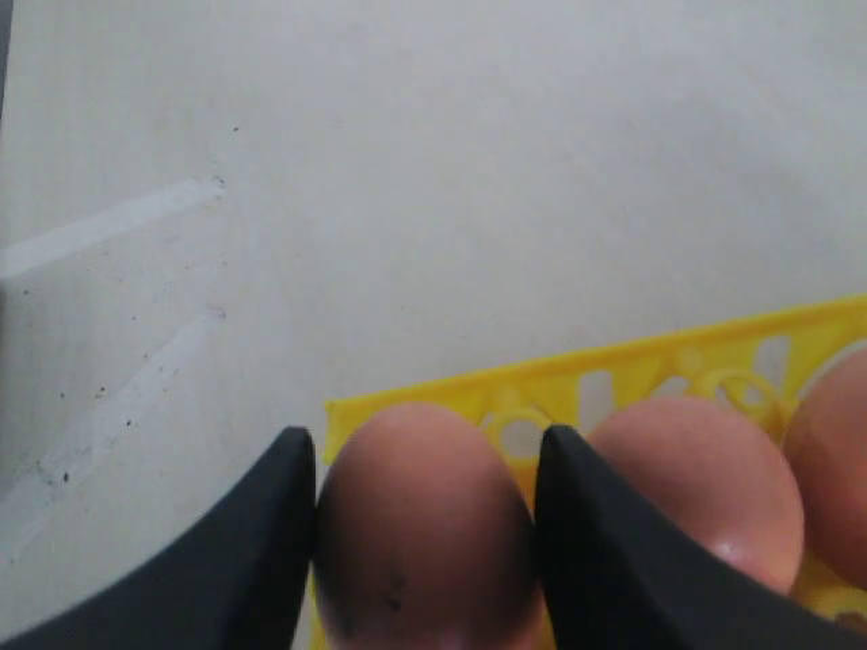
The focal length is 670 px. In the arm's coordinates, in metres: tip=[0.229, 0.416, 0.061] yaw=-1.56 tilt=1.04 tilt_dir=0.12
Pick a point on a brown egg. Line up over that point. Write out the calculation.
Brown egg: at (421, 520)
Where the gripper would land: (428, 473)
Gap right in the image ~ 0.002 m
Gap up in the image ~ -0.015 m
Image right, in the arm's axes = (cos(yaw), sin(yaw)) = (cos(-1.56), sin(-1.56)) = (0.011, -1.000)
Image up, in the arm's axes = (-sin(yaw), cos(yaw)) = (1.000, 0.011)
Move = gap right * image right + gap up * image up = 0.002 * (0.011, -1.000) + (-0.015) * (1.000, 0.011) = (-0.015, -0.002) m
Goal = tip + move = (0.229, 0.416) + (-0.015, -0.002) = (0.214, 0.414) m
Length of the move = sqrt((-0.015)**2 + (-0.002)**2) = 0.015 m
Lined up already (within 0.02 m)? 0.015 < 0.02, so yes
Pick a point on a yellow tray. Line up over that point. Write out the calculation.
Yellow tray: at (447, 393)
Where the gripper would land: (428, 473)
Gap right in the image ~ -0.004 m
Gap up in the image ~ 0.056 m
Image right, in the arm's axes = (cos(yaw), sin(yaw)) = (cos(-1.56), sin(-1.56)) = (0.011, -1.000)
Image up, in the arm's axes = (-sin(yaw), cos(yaw)) = (1.000, 0.011)
Move = gap right * image right + gap up * image up = -0.004 * (0.011, -1.000) + 0.056 * (1.000, 0.011) = (0.056, 0.005) m
Goal = tip + move = (0.229, 0.416) + (0.056, 0.005) = (0.285, 0.421) m
Length of the move = sqrt(0.056**2 + 0.005**2) = 0.056 m
Lined up already (within 0.02 m)? 0.056 >= 0.02, so no
